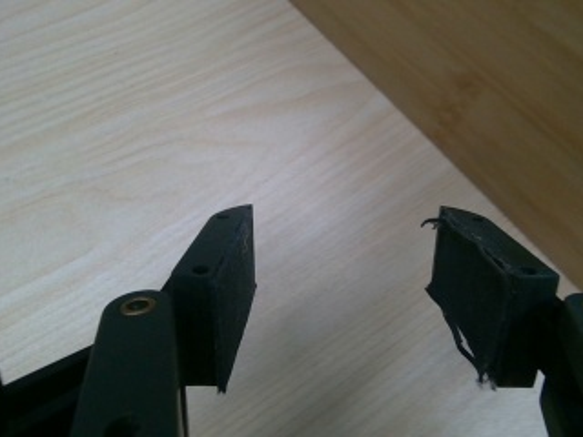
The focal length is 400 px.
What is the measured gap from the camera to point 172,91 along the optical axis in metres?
0.168

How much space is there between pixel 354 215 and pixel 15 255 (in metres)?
0.114

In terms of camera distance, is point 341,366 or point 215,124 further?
point 215,124

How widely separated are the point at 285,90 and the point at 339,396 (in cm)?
11.9

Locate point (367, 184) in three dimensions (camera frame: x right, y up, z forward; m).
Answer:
(0.028, 0.012, 0.144)

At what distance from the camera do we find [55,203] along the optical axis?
14.4cm

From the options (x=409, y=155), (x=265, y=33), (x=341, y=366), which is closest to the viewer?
(x=341, y=366)

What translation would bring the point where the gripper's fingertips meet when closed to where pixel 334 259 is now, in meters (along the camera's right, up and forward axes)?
(-0.002, -0.006, 0.018)

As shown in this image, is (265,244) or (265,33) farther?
(265,33)

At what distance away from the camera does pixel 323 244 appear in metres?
0.133

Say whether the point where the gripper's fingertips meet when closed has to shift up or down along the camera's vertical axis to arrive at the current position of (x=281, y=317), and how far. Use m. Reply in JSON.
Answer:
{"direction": "down", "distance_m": 0.023}

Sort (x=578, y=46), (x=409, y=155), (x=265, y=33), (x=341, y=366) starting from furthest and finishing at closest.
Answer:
(x=265, y=33)
(x=409, y=155)
(x=341, y=366)
(x=578, y=46)

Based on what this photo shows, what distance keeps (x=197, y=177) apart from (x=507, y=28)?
10.9 centimetres

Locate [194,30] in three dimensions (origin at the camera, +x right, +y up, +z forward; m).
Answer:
(-0.045, 0.088, 0.186)

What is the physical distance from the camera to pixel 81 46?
182mm

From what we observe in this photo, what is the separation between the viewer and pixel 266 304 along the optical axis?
0.125 meters

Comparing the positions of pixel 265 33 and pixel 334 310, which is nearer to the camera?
pixel 334 310

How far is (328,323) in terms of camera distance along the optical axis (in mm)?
121

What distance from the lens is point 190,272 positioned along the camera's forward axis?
73mm

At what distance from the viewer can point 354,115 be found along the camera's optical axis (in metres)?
0.160

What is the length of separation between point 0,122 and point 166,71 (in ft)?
0.220

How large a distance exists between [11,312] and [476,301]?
133mm

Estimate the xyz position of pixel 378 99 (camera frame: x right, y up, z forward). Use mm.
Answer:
(36, 50, 164)

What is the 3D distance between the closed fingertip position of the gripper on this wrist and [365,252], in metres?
0.021

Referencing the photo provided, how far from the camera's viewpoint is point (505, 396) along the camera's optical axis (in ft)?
0.360

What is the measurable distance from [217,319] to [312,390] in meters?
0.054

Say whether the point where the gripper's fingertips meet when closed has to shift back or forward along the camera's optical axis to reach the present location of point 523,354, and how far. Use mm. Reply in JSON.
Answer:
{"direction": "back", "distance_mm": 43}
